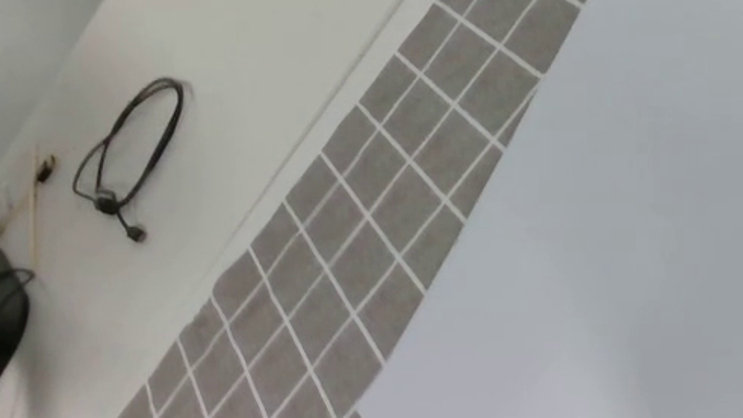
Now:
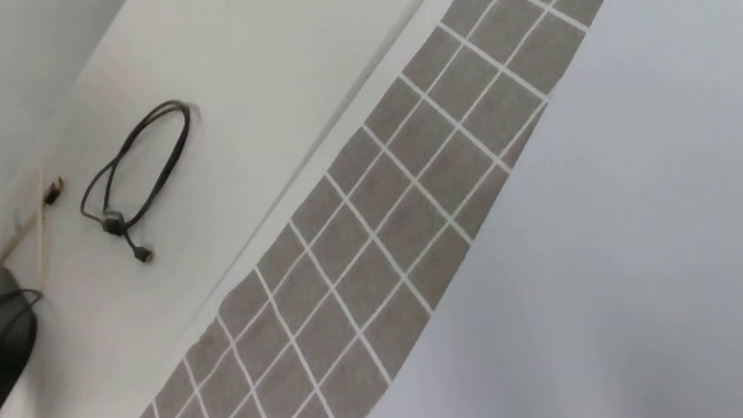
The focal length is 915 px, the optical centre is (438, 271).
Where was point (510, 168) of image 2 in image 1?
[505, 148]
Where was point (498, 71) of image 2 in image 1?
[495, 49]
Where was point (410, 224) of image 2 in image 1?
[405, 204]
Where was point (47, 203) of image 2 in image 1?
[39, 181]
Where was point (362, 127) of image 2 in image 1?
[357, 106]
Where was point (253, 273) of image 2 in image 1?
[247, 253]
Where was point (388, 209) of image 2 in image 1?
[382, 189]
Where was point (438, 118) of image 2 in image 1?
[433, 97]
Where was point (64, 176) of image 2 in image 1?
[56, 154]
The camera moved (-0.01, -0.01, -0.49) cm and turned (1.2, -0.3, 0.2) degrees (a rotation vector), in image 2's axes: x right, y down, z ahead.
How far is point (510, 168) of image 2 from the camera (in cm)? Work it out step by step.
Match in image 1: (505, 148)
Lens distortion: small
Without the rotation = (505, 148) rotated by (-1.2, 0.3, -0.2) degrees = (509, 167)
Shift in x = 509 − 510 = -1 px, too small to triangulate
Estimated depth ≈ 44.3 cm
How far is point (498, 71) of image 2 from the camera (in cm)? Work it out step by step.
Match in image 1: (495, 49)
Lens distortion: small
Without the rotation = (495, 49) rotated by (-1.2, 0.3, -0.2) degrees = (499, 69)
Shift in y = 69 − 71 = -2 px, too small to triangulate
Estimated depth ≈ 48.4 cm
